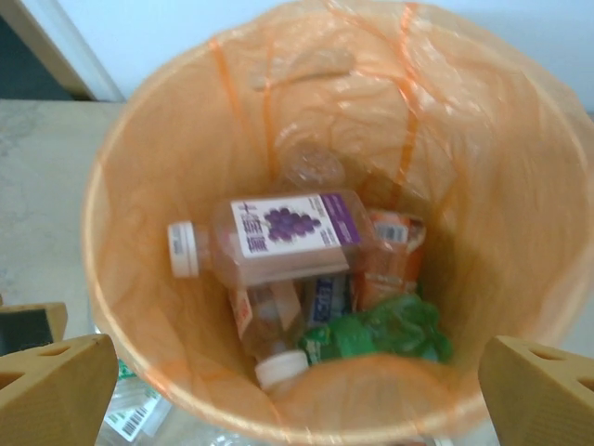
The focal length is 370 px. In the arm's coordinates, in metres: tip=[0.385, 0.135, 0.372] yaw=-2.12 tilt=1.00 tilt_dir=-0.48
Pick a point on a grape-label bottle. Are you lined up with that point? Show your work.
Grape-label bottle: at (278, 237)
Where the gripper would land if lowered straight down: (316, 385)
Gap right in the picture ≈ -0.030 m
Gap up in the picture ≈ 0.109 m
Picture right, in the arm's axes = (cos(yaw), sin(yaw)) = (cos(-2.12), sin(-2.12)) = (-0.522, -0.853)
Picture up, in the arm's axes = (-sin(yaw), cos(yaw)) = (0.853, -0.522)
Move = gap right × picture right + gap up × picture up = -0.030 × (-0.522, -0.853) + 0.109 × (0.853, -0.522) = (0.109, -0.031) m
Target = tip + move = (0.385, 0.135) + (0.109, -0.031) = (0.494, 0.104) m
Distance to move = √(0.109² + (-0.031)²) = 0.113 m
Lined up (within 0.02 m)? 0.113 ≥ 0.02, so no
